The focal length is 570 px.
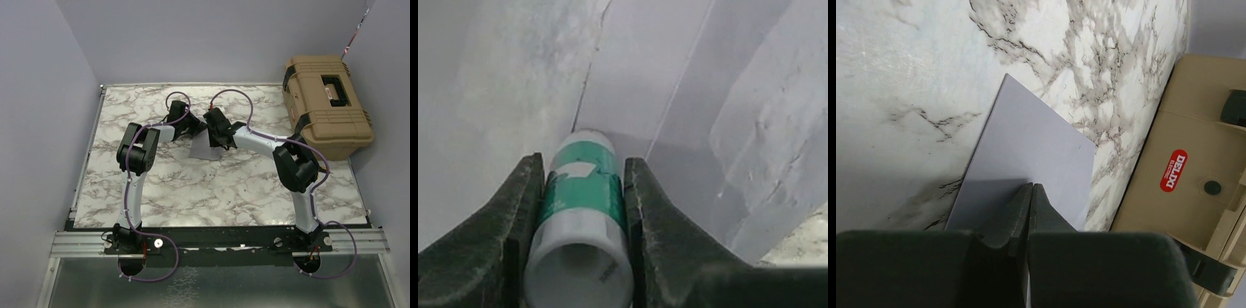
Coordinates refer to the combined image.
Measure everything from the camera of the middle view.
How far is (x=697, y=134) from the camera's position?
17.4cm

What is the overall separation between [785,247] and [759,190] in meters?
0.021

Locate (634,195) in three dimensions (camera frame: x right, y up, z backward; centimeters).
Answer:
(0.2, -0.8, -11.8)

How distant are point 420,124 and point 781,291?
16.3 centimetres

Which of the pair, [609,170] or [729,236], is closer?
[609,170]

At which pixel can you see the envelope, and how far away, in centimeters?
(466, 22), 16.8 centimeters

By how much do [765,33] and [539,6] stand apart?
0.222 feet

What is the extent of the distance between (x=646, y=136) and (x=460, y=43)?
0.064m

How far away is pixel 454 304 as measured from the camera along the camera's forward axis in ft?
0.206

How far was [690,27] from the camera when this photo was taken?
0.541 feet

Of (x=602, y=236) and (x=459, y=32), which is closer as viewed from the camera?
(x=602, y=236)

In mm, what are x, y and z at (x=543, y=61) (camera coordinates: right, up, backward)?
(-24, 28, -170)

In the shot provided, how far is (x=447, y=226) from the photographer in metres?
0.187

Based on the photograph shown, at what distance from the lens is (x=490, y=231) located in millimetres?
97

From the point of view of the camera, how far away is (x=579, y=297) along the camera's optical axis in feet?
0.340

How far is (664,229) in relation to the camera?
9.7 cm

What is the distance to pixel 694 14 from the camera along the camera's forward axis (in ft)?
0.537

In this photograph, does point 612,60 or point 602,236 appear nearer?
point 602,236
